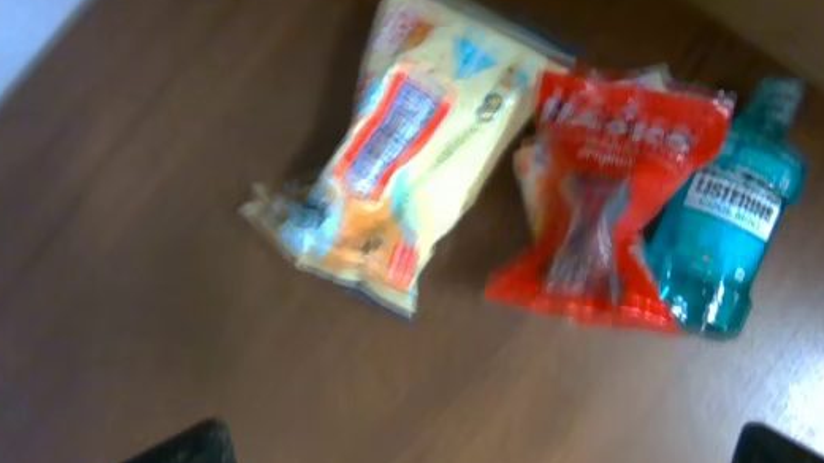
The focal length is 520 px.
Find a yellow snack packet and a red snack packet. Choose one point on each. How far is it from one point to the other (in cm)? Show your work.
Yellow snack packet: pixel (455, 64), depth ~ 33.3 cm
Red snack packet: pixel (631, 135), depth ~ 29.4 cm
Gap across the image ~ 11.7 cm
Depth gap = 33.3 - 29.4 = 3.9 cm
Distance = sqrt(gap across the image**2 + depth gap**2) = sqrt(11.7**2 + 3.9**2) = 12.3 cm
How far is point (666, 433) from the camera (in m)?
0.338
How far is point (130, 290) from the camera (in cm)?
36.5
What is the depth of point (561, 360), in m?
0.347
